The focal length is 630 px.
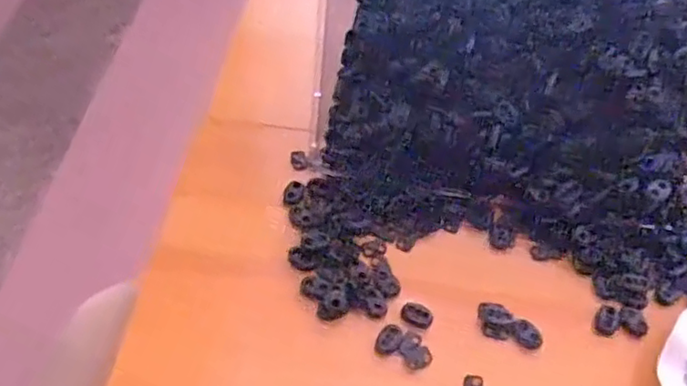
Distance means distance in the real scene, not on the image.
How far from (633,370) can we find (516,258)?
0.107 m

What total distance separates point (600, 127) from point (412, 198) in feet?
0.489

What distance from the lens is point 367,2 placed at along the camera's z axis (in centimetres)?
49.0

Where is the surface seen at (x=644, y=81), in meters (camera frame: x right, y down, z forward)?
(0.222, -0.082, 0.466)

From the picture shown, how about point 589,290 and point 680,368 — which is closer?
point 680,368

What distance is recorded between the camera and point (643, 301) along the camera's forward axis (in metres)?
0.446

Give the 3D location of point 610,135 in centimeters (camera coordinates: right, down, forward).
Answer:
(19.8, -4.3, 46.7)

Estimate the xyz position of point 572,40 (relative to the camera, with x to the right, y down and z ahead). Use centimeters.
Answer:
(17.5, -11.7, 48.2)

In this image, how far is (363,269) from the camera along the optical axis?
45.0 centimetres

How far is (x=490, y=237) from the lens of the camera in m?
0.473

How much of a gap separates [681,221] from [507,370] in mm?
177

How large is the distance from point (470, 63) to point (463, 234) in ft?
0.433

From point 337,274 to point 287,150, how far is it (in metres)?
0.127

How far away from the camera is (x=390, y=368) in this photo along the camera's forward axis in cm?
41.3

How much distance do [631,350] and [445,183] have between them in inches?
6.85

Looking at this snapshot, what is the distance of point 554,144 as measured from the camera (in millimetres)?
476

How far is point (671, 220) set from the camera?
46.1 cm

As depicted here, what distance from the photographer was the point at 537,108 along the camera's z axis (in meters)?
0.481

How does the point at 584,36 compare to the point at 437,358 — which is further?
the point at 584,36

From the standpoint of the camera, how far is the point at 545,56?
48.4 cm
